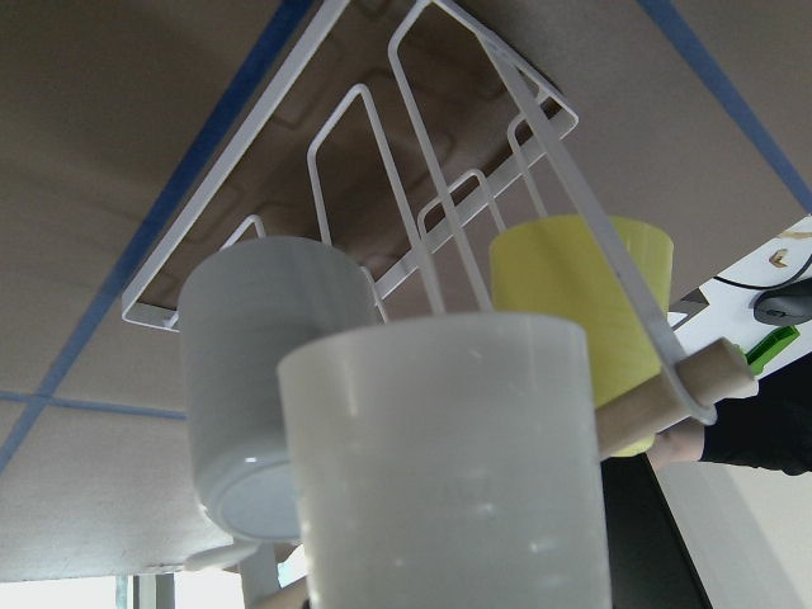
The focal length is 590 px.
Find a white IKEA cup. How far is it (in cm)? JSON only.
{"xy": [444, 444], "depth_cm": 10.4}
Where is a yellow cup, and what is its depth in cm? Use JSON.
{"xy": [551, 269], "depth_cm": 22.1}
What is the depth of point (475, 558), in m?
0.101
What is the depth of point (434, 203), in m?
0.311
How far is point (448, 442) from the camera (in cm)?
10.4
